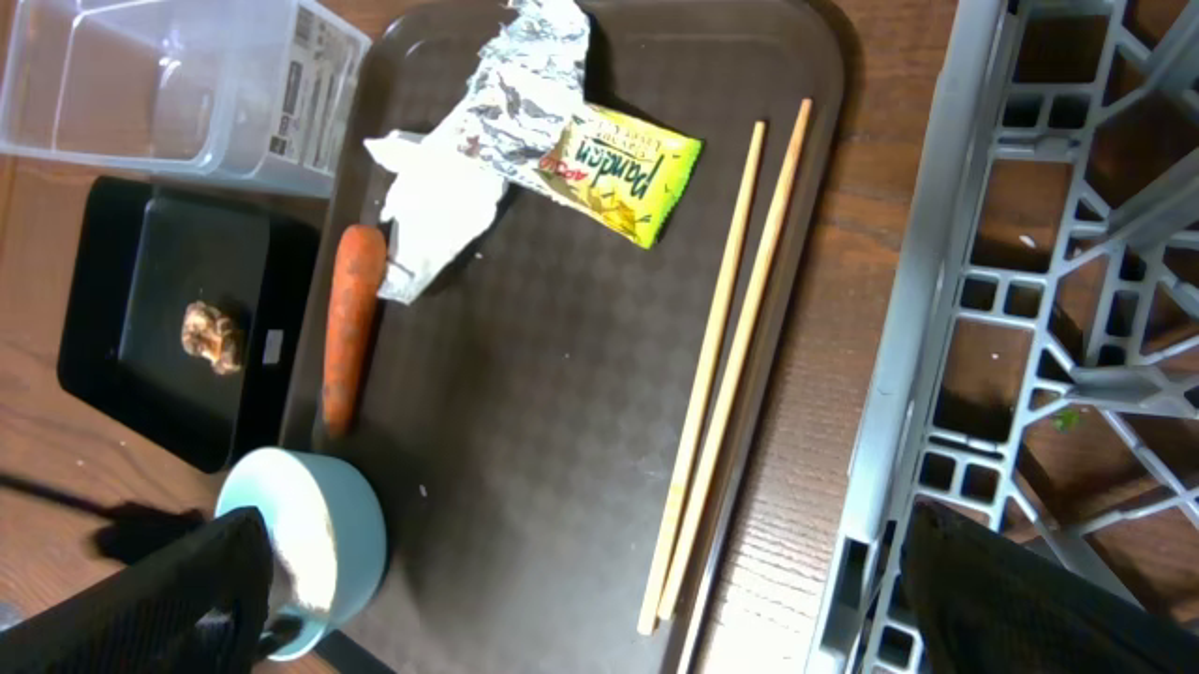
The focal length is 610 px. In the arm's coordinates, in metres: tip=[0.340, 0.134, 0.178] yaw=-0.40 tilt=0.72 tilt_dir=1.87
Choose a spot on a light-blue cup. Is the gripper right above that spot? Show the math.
Light-blue cup: at (306, 487)
Spot straight below the gripper: (810, 455)
Gap right in the image ~ -0.260 m
Gap up in the image ~ -0.027 m
Image right, in the arm's axes = (cos(yaw), sin(yaw)) = (cos(-0.40), sin(-0.40)) = (0.921, -0.389)
Image up, in the arm's axes = (-sin(yaw), cos(yaw)) = (0.389, 0.921)
Move = gap right * image right + gap up * image up = -0.260 * (0.921, -0.389) + (-0.027) * (0.389, 0.921) = (-0.250, 0.076) m
Target = tip + move = (0.340, 0.134) + (-0.250, 0.076) = (0.090, 0.210) m
Length of the move = sqrt((-0.250)**2 + 0.076**2) = 0.261 m
Lined up (within 0.02 m)? 0.261 >= 0.02, so no
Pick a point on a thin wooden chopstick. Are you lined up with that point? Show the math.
Thin wooden chopstick: at (746, 321)
Spot straight below the gripper: (810, 455)
Gap right in the image ~ -0.024 m
Gap up in the image ~ 0.058 m
Image right, in the arm's axes = (cos(yaw), sin(yaw)) = (cos(-0.40), sin(-0.40)) = (0.921, -0.389)
Image up, in the arm's axes = (-sin(yaw), cos(yaw)) = (0.389, 0.921)
Move = gap right * image right + gap up * image up = -0.024 * (0.921, -0.389) + 0.058 * (0.389, 0.921) = (0.000, 0.063) m
Target = tip + move = (0.340, 0.134) + (0.000, 0.063) = (0.340, 0.197) m
Length of the move = sqrt(0.000**2 + 0.063**2) = 0.063 m
Lined up (within 0.02 m)? 0.063 >= 0.02, so no
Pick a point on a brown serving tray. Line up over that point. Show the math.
Brown serving tray: at (510, 442)
Spot straight below the gripper: (810, 455)
Gap right in the image ~ -0.155 m
Gap up in the image ~ 0.000 m
Image right, in the arm's axes = (cos(yaw), sin(yaw)) = (cos(-0.40), sin(-0.40)) = (0.921, -0.389)
Image up, in the arm's axes = (-sin(yaw), cos(yaw)) = (0.389, 0.921)
Move = gap right * image right + gap up * image up = -0.155 * (0.921, -0.389) + 0.000 * (0.389, 0.921) = (-0.143, 0.060) m
Target = tip + move = (0.340, 0.134) + (-0.143, 0.060) = (0.197, 0.194) m
Length of the move = sqrt((-0.143)**2 + 0.060**2) = 0.155 m
Lined up to begin with (within 0.02 m)? 0.155 >= 0.02, so no
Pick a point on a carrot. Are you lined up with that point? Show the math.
Carrot: at (360, 264)
Spot straight below the gripper: (810, 455)
Gap right in the image ~ -0.252 m
Gap up in the image ~ 0.103 m
Image right, in the arm's axes = (cos(yaw), sin(yaw)) = (cos(-0.40), sin(-0.40)) = (0.921, -0.389)
Image up, in the arm's axes = (-sin(yaw), cos(yaw)) = (0.389, 0.921)
Move = gap right * image right + gap up * image up = -0.252 * (0.921, -0.389) + 0.103 * (0.389, 0.921) = (-0.192, 0.193) m
Target = tip + move = (0.340, 0.134) + (-0.192, 0.193) = (0.148, 0.327) m
Length of the move = sqrt((-0.192)**2 + 0.193**2) = 0.272 m
Lined up (within 0.02 m)? 0.272 >= 0.02, so no
